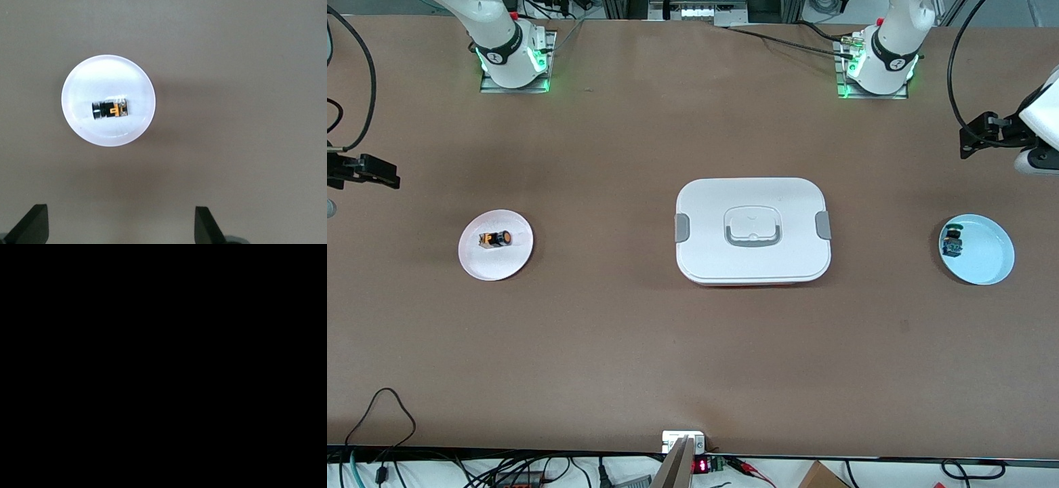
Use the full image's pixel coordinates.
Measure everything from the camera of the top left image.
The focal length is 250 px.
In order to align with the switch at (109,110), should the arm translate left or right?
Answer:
left
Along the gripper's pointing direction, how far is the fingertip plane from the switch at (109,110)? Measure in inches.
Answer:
13
